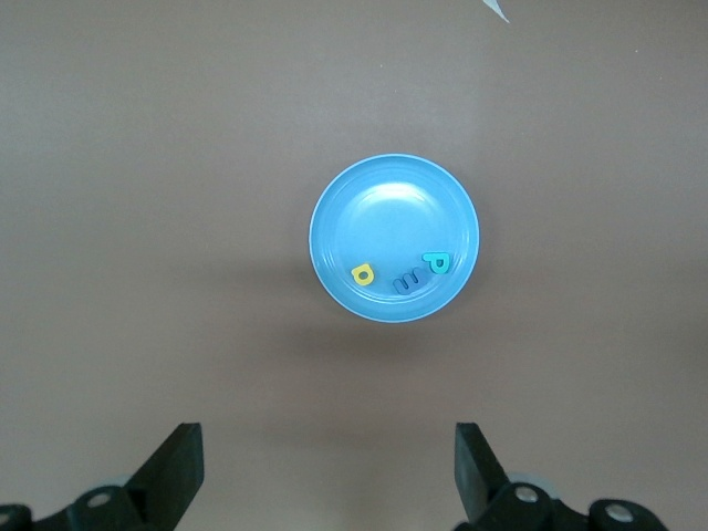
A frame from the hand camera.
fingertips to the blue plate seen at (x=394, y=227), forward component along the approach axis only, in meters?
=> 0.359
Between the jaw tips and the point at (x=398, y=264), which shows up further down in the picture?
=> the jaw tips
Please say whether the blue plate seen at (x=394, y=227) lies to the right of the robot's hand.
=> yes
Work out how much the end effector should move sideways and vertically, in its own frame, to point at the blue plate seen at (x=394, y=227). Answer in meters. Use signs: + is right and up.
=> (0.054, 0.083)
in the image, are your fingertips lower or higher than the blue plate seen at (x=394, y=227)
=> lower
